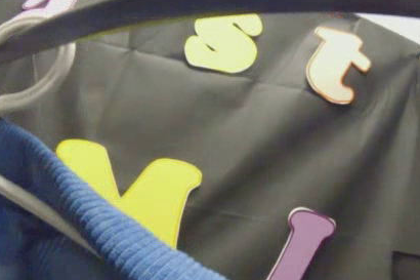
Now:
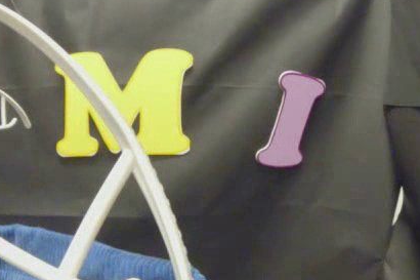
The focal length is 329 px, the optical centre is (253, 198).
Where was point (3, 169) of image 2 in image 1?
out of view
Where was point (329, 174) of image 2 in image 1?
out of view
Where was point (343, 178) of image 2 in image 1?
out of view
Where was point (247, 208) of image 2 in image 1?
out of view
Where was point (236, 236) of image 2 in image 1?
out of view
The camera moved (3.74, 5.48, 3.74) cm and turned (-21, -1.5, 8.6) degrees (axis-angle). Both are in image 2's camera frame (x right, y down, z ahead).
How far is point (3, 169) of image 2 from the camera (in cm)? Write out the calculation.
In image 1: out of view, so can't triangulate
Depth by eye ≈ 59.9 cm
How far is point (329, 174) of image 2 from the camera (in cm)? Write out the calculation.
In image 1: out of view, so can't triangulate
Depth by eye ≈ 80.3 cm
